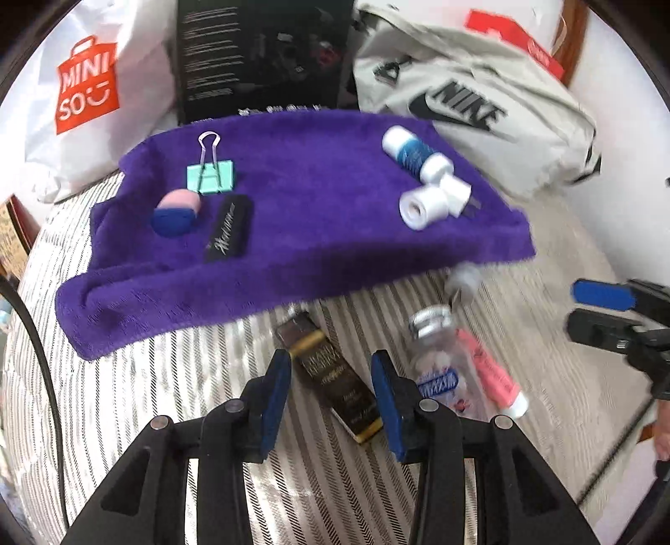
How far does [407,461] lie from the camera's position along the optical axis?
2.51 inches

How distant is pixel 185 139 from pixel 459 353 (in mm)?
300

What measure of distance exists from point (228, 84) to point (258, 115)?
8.0 cm

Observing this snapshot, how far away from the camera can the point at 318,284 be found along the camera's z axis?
14.1 centimetres

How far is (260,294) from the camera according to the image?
0.13 metres

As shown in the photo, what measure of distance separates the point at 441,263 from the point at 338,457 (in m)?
0.14

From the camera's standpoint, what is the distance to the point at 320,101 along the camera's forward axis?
277 mm

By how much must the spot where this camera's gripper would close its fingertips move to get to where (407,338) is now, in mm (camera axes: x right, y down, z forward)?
(42, -9, 5)

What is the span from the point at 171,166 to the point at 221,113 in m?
0.12

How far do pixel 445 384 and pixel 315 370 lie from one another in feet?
0.21

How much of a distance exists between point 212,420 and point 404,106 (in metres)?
0.36

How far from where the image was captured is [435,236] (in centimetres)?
14.4

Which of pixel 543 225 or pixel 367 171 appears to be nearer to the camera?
pixel 367 171

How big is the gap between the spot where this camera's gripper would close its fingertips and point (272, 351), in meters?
0.03

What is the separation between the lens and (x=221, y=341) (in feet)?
0.44

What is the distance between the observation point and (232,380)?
0.407 feet

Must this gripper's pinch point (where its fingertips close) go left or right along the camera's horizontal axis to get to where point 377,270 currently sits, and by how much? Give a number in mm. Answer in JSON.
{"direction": "right", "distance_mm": 27}

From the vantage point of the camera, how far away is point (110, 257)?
11.7cm

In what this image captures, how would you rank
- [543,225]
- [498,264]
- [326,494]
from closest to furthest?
[326,494] → [498,264] → [543,225]

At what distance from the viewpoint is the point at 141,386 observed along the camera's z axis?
0.11 metres

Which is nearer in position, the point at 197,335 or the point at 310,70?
the point at 197,335

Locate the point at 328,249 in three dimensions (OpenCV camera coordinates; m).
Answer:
(-0.001, -0.021, 0.128)

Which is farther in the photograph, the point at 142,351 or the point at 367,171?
the point at 367,171

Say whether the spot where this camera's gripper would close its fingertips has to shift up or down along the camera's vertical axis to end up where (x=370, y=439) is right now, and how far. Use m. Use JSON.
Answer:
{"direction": "down", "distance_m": 0.041}

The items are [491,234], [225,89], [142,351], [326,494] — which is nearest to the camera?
[326,494]

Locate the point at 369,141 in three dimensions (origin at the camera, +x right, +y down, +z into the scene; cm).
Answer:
(4.5, -17.4, 26.1)

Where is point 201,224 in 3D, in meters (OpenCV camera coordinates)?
(-0.096, -0.050, 0.170)
